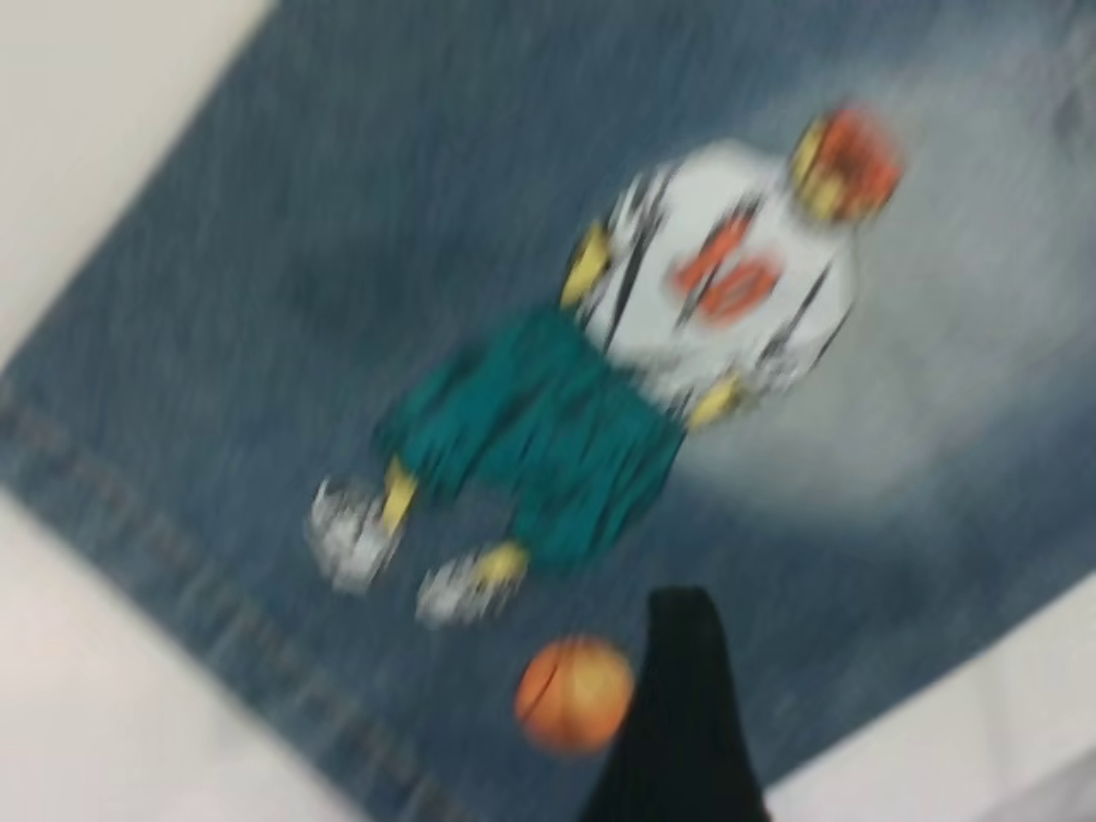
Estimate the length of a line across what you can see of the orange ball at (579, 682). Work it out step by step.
Physical size ≈ 2.6 cm
Endpoints: (548, 748), (601, 640)
Apparent size = √((601 - 548)² + (748 - 640)²) = 120 px
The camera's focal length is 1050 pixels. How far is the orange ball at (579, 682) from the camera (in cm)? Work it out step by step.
Depth = focal length × physical size / apparent size = 1050 × 2.6 / 120 = 22.8 cm
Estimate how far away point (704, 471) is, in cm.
22.0
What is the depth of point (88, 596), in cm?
21.8
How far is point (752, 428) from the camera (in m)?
0.223
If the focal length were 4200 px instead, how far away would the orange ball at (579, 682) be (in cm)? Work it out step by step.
Depth = focal length × physical size / apparent size = 4200 × 2.6 / 120 = 91.0 cm
